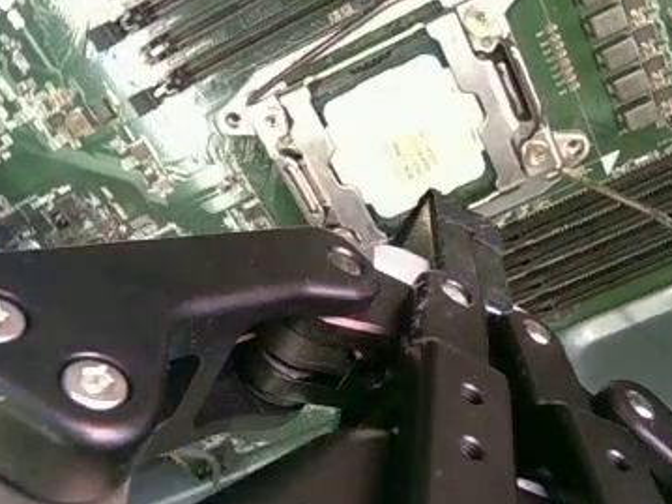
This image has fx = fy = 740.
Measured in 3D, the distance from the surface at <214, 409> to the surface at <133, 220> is 16.6 centimetres.
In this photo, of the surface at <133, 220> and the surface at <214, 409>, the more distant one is the surface at <133, 220>.
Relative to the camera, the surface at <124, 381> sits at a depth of 7.6 centimetres.
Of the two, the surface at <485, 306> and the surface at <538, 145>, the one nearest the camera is the surface at <485, 306>.
